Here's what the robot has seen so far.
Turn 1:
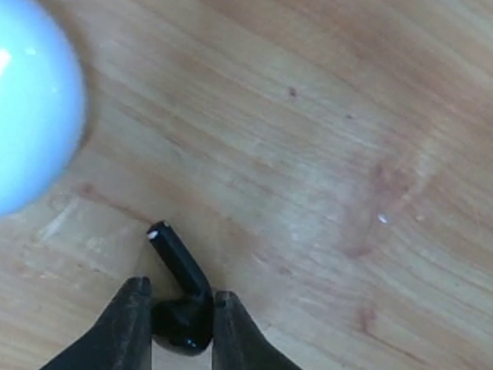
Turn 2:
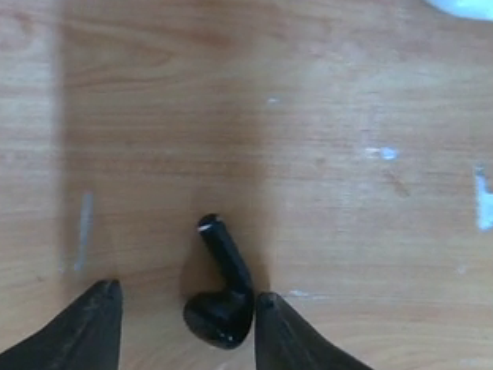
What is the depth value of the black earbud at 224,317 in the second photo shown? I'd estimate 14.6 cm.
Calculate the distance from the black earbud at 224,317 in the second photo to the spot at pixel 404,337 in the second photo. That's roughly 4.8 cm.
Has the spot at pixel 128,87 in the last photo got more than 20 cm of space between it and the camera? No
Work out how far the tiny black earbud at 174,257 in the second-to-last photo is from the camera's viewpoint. I'd estimate 14.3 cm.
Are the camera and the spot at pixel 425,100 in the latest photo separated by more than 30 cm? No
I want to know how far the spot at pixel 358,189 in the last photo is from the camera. That's 14.2 cm.
